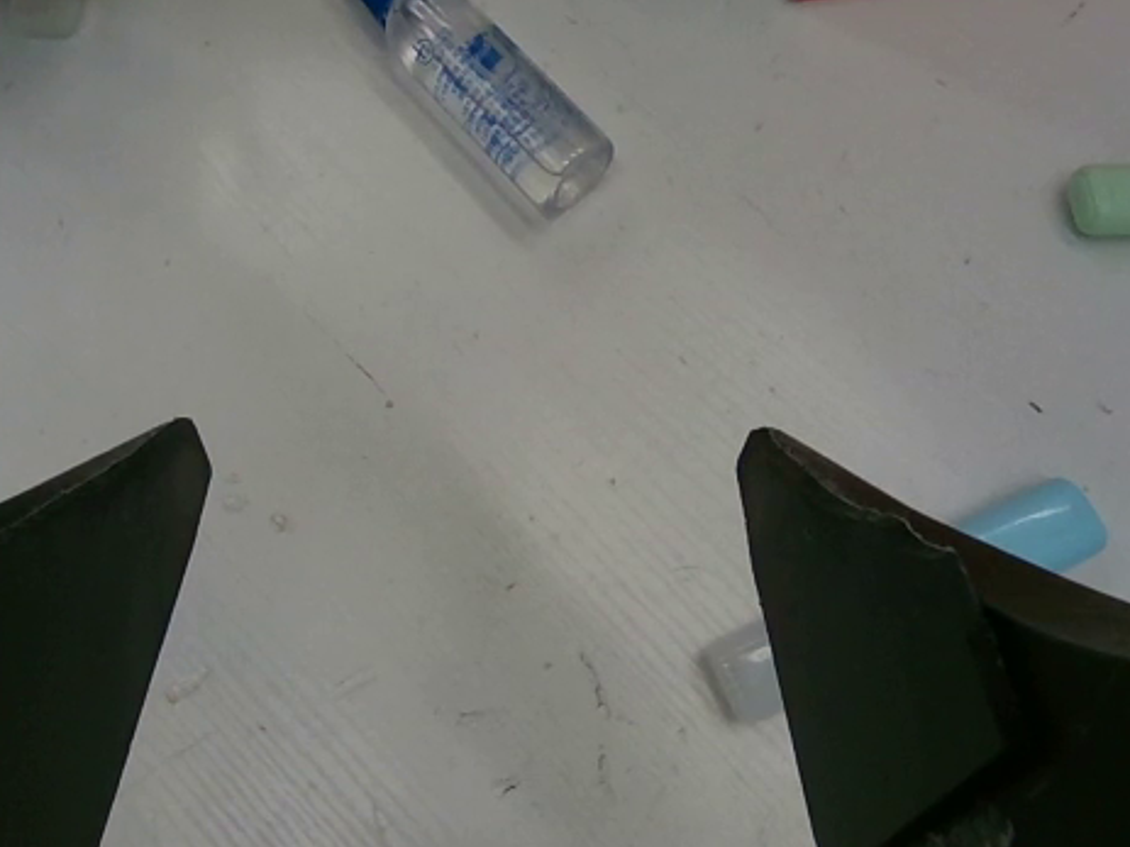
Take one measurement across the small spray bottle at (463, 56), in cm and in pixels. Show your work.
Real size ≈ 3.4 cm
Opposite edges: (422, 98), (494, 26)
Size in pixels = sqrt((494 - 422)^2 + (98 - 26)^2) = 102 px
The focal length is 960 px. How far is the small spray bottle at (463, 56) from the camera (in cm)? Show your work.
Depth = focal length * real size / size in pixels = 960 * 3.4 / 102 = 32.0 cm
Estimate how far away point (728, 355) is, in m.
0.303
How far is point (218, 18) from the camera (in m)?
0.348
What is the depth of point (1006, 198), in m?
0.320
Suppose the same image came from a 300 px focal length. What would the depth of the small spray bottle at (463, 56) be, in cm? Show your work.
Depth = focal length * real size / size in pixels = 300 * 3.4 / 102 = 10.0 cm
